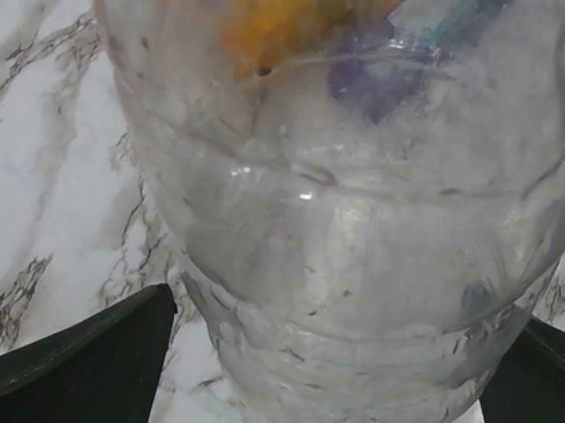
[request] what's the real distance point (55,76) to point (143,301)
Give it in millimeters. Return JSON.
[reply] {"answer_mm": 345}
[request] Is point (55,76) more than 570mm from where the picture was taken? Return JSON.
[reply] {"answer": false}
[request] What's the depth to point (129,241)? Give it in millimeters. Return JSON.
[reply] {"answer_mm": 361}
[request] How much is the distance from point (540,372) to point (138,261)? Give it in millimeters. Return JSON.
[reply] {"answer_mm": 301}
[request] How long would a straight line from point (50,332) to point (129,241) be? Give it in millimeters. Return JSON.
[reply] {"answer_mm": 73}
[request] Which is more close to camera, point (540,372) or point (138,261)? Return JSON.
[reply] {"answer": "point (540,372)"}
